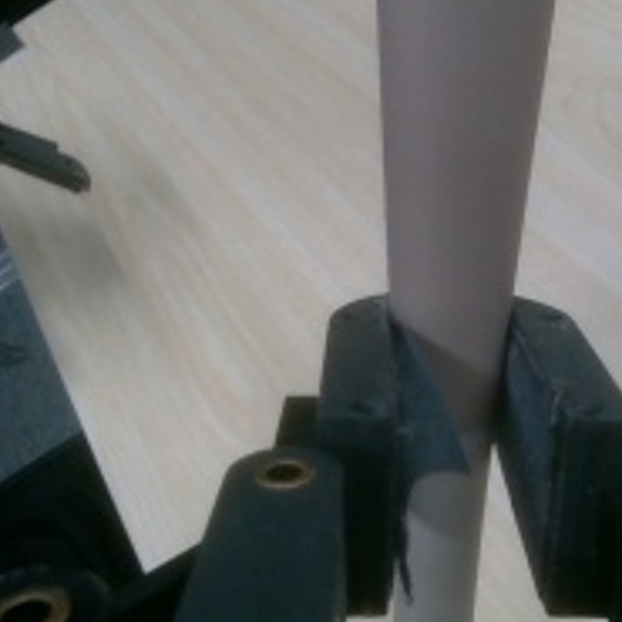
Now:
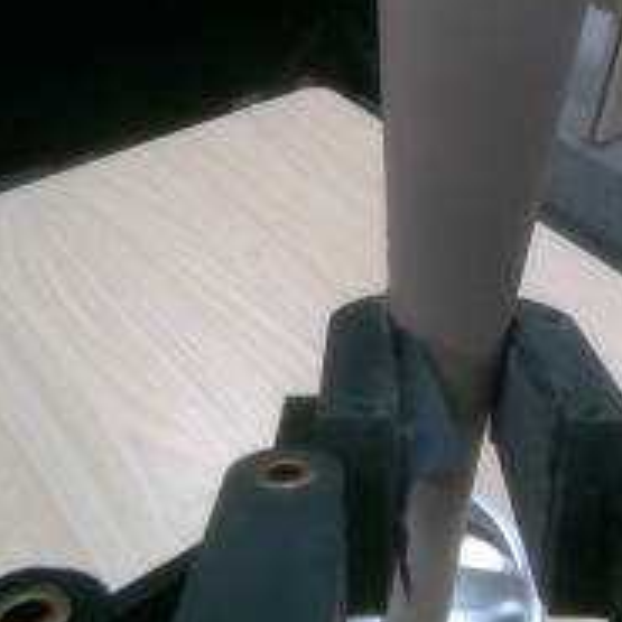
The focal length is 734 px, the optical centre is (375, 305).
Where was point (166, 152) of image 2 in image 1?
out of view
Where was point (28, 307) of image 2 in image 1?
out of view
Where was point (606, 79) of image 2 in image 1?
out of view
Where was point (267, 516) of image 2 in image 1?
on the gripper
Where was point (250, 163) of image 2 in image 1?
out of view
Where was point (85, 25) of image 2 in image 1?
out of view
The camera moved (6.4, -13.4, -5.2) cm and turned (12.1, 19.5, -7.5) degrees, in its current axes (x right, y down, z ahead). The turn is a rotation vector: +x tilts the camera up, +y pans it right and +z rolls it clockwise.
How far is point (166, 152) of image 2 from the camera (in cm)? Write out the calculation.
In image 1: out of view, so can't triangulate
Estimated depth ≈ 63.2 cm
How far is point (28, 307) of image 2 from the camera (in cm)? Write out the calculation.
In image 1: out of view, so can't triangulate
Estimated depth ≈ 49.5 cm
